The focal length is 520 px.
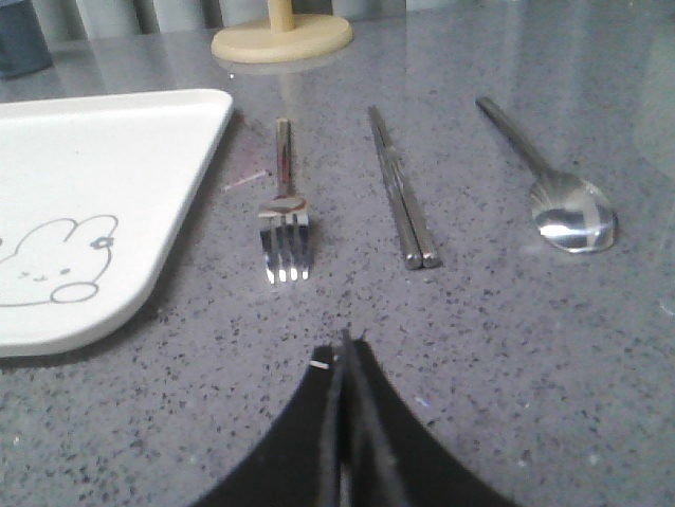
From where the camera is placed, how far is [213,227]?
26.7 cm

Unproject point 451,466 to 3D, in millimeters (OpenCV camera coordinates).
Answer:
(15, 28, 70)

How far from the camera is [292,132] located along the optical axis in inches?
14.10

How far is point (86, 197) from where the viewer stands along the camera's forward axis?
11.86 inches

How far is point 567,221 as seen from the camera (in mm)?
236

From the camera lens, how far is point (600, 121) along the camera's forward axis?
1.080 feet

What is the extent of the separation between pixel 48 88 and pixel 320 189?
0.347m

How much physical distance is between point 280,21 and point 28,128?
0.890 feet

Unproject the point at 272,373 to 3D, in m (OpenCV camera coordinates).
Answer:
(-0.023, 0.042, 0.185)

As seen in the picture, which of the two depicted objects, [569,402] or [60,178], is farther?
[60,178]

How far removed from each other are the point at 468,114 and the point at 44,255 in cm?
27.0

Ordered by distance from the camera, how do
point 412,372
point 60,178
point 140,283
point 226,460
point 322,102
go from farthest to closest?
1. point 322,102
2. point 60,178
3. point 140,283
4. point 412,372
5. point 226,460

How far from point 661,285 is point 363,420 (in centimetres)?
17.3

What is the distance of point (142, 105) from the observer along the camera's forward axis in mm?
405

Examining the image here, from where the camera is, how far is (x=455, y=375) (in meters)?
0.177

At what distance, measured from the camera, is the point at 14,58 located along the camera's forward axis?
1.713 ft

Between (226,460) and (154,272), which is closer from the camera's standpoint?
(226,460)

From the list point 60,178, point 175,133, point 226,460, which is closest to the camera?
point 226,460

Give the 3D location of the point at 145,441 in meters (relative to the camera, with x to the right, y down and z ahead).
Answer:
(-0.060, 0.059, 0.166)

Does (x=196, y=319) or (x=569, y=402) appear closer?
(x=569, y=402)

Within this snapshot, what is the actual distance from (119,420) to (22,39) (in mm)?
502

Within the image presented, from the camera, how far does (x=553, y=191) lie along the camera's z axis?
0.815 feet

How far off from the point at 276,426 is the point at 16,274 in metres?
0.216
